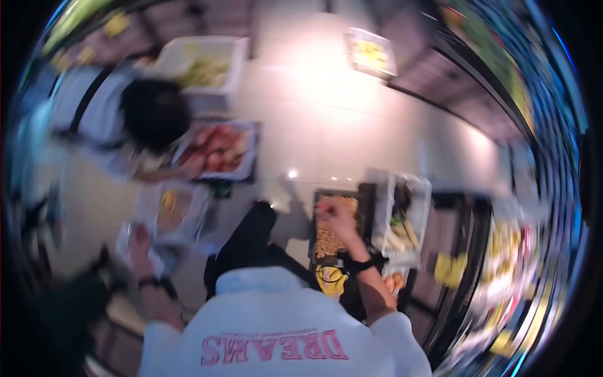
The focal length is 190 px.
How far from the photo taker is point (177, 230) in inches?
36.72

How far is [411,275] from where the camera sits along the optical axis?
1.011 metres

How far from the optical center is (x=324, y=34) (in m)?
1.293

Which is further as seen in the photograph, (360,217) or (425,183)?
(360,217)

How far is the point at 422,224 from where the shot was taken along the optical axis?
104.9 cm

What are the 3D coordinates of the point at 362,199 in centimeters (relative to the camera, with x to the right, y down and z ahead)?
(44.7, 14.8, 131.6)

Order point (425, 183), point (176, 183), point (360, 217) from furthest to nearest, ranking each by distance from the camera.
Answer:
point (360, 217)
point (425, 183)
point (176, 183)

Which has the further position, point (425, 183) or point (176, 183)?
point (425, 183)

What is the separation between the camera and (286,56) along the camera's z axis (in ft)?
4.161

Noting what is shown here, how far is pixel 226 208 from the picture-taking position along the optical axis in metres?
1.185

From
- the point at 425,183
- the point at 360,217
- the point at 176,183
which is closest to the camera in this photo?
the point at 176,183

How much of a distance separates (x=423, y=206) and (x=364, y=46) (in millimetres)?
1395

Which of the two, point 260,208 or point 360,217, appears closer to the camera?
point 260,208

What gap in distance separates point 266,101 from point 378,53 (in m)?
1.135

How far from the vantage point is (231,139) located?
38.15 inches

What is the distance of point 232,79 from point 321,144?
2.436 feet

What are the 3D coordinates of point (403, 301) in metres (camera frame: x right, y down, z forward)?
(0.729, 0.869, 1.010)

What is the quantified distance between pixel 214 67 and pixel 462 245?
1.779 m

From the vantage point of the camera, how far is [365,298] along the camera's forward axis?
0.374 meters

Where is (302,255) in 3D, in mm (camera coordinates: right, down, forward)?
(19, 517, 1229)

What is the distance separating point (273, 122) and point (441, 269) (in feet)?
4.724

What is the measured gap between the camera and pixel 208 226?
1092mm

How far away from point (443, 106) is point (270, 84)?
1.451m
